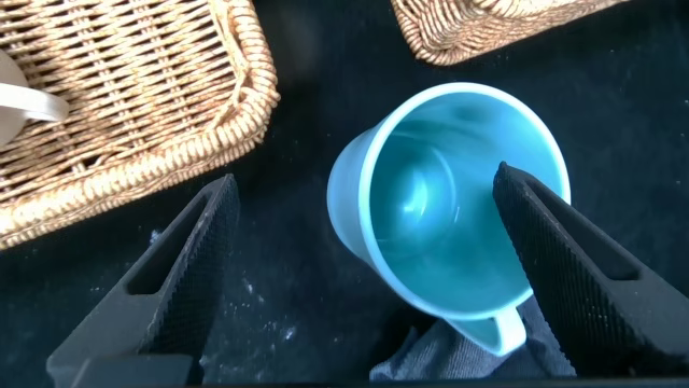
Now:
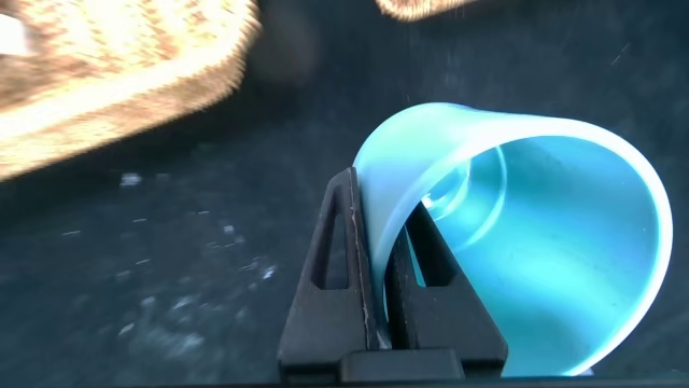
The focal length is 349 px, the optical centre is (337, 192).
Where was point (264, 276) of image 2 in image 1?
[284, 337]
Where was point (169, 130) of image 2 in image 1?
[194, 187]
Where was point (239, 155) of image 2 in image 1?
[262, 212]
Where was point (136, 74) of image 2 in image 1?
[153, 153]
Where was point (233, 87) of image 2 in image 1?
[255, 144]
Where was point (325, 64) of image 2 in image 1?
[354, 116]
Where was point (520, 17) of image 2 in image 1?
[571, 58]
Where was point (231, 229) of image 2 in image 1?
[251, 288]
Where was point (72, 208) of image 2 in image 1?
[98, 264]
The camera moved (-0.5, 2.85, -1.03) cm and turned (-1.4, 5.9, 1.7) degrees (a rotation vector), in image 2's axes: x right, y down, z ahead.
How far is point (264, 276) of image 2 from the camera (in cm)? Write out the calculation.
Match in image 1: (284, 337)
Lens distortion: small
With the camera's turn undone = (284, 337) rotated by (1.4, -5.9, -1.7) degrees = (252, 332)
Disparity in y = 332 - 276 = 56 px
Pixels from centre = 332 - 192 = 140 px
Depth = (focal length * move down - pixels from centre * move ahead) / disparity = (349 * 2.85 - 140 * (-1.03)) / 56 = (994.65 - (-144.2)) / 56 = 1138.85 / 56 = 20.3 cm
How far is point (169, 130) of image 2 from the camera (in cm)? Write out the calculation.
Match in image 1: (194, 187)
Lens distortion: small
With the camera's turn undone = (194, 187) rotated by (1.4, -5.9, -1.7) degrees = (150, 183)
Disparity in y = 183 - 130 = 53 px
Pixels from centre = 183 - 192 = -9 px
Depth = (focal length * move down - pixels from centre * move ahead) / disparity = (349 * 2.85 - (-9) * (-1.03)) / 53 = (994.65 - 9.27) / 53 = 985.38 / 53 = 18.6 cm
